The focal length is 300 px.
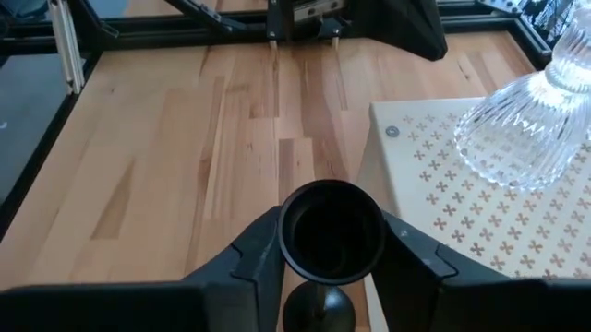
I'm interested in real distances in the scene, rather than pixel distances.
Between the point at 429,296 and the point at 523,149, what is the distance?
0.157 meters

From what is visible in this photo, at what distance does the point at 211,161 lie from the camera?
1.285 ft

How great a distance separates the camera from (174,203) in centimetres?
36.0

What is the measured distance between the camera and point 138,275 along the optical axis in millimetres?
313

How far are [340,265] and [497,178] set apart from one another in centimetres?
13.8

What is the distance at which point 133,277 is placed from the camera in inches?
12.29

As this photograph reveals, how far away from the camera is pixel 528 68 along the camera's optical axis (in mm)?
470

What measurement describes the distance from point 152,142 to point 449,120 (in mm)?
373

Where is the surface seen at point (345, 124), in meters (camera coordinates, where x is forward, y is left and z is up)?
(0.419, -0.063, 0.059)

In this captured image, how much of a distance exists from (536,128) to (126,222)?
1.288ft

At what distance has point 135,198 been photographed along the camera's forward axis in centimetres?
36.4

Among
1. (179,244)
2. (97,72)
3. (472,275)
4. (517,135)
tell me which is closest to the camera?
(472,275)

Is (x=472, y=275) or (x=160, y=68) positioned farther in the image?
(x=160, y=68)

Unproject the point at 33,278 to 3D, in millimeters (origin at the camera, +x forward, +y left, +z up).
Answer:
(315, 287, -120)

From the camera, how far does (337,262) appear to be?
99 millimetres

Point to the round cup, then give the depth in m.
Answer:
[288,234], 0.091 m

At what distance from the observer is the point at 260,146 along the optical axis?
1.323 feet

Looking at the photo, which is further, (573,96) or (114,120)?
(114,120)
